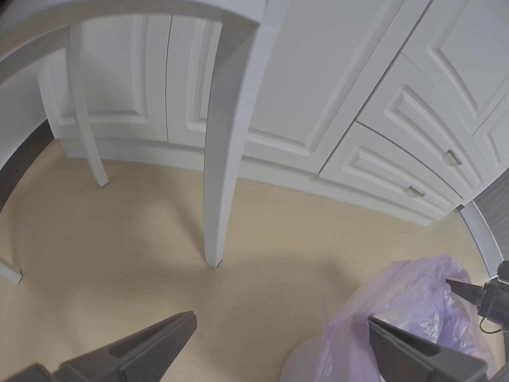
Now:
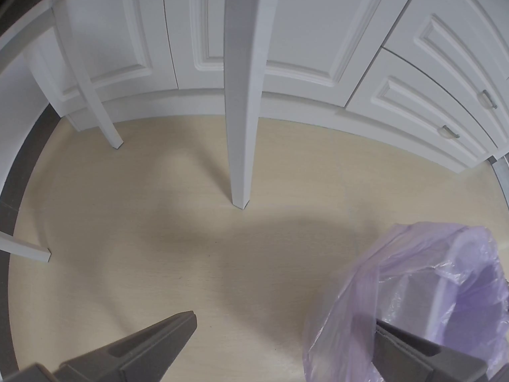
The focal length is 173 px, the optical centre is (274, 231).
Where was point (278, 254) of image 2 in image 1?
[247, 313]
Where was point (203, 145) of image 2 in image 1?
[184, 200]
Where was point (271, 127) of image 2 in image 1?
[249, 188]
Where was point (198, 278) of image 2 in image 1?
hidden
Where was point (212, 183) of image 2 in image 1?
[188, 239]
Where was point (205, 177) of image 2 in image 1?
[182, 232]
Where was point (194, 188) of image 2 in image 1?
[170, 242]
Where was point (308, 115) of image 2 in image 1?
[284, 179]
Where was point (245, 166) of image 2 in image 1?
[219, 233]
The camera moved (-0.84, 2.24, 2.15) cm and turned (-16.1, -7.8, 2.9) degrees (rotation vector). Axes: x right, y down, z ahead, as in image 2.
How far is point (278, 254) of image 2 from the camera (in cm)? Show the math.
Match in image 1: (247, 313)
Lens distortion: too large to triangulate
Depth ≈ 31.7 cm
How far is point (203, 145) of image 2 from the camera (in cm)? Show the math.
Match in image 1: (184, 200)
Lens distortion: too large to triangulate
Depth ≈ 35.9 cm
